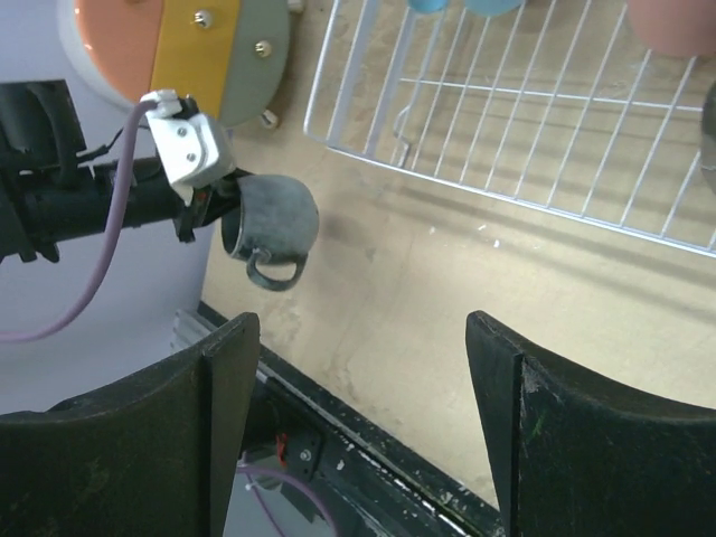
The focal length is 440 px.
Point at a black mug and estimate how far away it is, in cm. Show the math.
Pixel: (272, 229)
Endpoints: (249, 277), (289, 176)
Apparent size = sqrt((289 - 249)^2 + (277 - 176)^2) = 109 px
Actual size: about 11.0 cm
Depth = focal length * actual size / apparent size = 440 * 11.0 / 109 = 44.4 cm
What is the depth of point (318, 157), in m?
0.565
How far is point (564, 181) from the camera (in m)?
0.368
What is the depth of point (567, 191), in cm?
36.6
